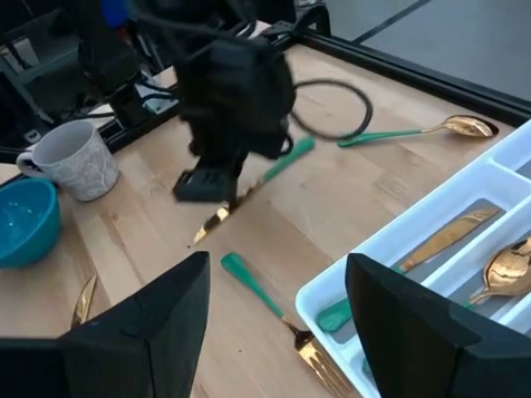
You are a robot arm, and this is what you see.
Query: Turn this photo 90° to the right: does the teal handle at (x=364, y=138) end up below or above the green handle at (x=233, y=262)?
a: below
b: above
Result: a: below
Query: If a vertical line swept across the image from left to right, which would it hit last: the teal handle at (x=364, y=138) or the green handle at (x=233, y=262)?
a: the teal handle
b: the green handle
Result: a: the teal handle
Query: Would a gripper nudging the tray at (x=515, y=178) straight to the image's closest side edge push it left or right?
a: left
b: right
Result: b: right
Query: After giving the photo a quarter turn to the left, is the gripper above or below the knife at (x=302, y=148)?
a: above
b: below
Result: b: below
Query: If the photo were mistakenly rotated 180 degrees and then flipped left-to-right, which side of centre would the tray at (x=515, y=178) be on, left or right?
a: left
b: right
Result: b: right
